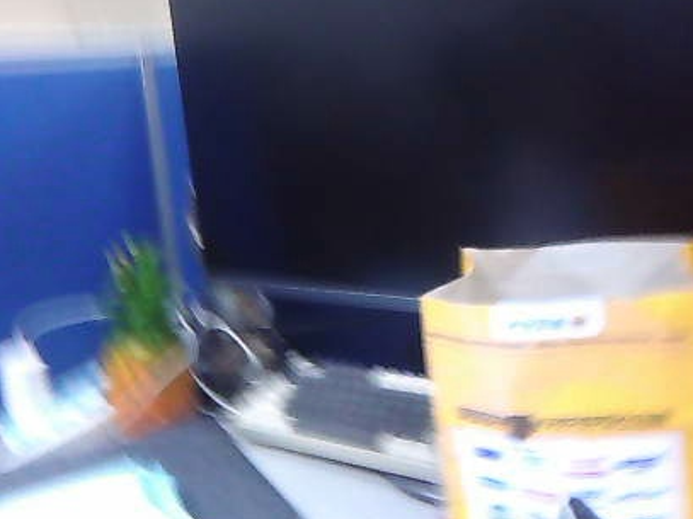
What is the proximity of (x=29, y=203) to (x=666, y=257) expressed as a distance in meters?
0.743

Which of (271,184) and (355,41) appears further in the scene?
(271,184)

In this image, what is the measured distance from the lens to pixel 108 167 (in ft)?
3.330

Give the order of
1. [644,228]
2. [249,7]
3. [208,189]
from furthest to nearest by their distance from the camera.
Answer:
1. [208,189]
2. [249,7]
3. [644,228]

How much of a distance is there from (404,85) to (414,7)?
0.069 m

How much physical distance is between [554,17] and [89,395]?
2.315 feet

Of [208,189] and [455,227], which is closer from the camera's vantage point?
[455,227]

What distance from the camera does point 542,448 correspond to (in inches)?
16.96

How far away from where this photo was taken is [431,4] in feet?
2.171

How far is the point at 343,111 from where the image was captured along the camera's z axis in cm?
73.9

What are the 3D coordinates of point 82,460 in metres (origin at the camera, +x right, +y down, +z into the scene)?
(-0.274, 0.208, 0.819)

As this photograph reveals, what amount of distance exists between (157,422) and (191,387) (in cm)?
5.7

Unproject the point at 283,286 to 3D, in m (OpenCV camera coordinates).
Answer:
(-0.069, 0.030, 0.844)

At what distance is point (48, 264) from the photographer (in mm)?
968

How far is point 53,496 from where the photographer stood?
0.679 m

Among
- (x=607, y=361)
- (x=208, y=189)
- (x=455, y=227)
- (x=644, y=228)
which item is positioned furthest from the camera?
(x=208, y=189)

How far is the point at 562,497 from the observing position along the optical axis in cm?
43.4

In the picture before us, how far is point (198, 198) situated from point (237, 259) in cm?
8.4

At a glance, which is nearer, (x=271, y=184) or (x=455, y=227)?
(x=455, y=227)

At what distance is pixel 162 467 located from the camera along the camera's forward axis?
802 mm

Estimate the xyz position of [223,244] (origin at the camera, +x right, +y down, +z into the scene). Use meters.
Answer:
(-0.139, -0.017, 0.875)

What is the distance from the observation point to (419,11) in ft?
2.196

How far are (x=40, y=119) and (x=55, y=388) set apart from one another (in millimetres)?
337
